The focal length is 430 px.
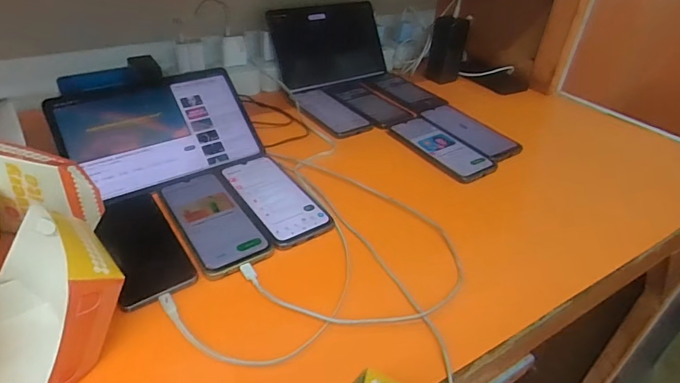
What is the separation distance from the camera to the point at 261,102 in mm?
787

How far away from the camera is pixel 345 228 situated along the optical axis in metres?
0.515

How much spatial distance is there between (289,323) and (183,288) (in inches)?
4.45

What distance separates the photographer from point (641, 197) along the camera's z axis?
75.3 centimetres

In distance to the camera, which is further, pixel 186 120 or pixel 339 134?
pixel 339 134

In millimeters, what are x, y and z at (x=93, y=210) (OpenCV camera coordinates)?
(-262, 20, 444)

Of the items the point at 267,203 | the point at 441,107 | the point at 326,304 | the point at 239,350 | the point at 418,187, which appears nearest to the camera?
the point at 239,350

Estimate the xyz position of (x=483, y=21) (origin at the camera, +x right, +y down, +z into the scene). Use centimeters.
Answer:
(32.1, -38.5, 97.2)

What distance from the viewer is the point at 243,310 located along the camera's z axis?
414 millimetres

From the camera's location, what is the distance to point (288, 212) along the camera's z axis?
521mm

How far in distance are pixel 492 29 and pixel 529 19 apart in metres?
0.100

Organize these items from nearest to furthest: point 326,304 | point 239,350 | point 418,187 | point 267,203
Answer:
point 239,350
point 326,304
point 267,203
point 418,187

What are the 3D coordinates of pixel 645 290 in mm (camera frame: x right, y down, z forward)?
(527, 169, 786)

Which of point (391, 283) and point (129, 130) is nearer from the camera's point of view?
point (391, 283)

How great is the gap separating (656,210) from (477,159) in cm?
31.3

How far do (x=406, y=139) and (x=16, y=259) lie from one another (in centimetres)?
51.4

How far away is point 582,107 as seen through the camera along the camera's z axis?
819 mm

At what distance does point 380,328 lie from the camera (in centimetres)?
41.3

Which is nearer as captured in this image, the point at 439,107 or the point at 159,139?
the point at 159,139

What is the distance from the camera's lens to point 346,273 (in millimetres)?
464

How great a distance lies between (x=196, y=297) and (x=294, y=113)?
1.277 feet

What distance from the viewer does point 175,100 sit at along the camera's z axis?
0.595 metres

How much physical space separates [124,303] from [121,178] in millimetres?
186
